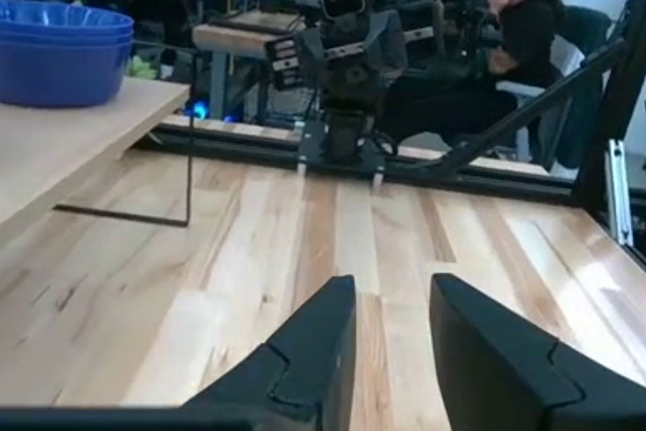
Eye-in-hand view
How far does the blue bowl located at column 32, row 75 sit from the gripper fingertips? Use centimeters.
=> 36.1
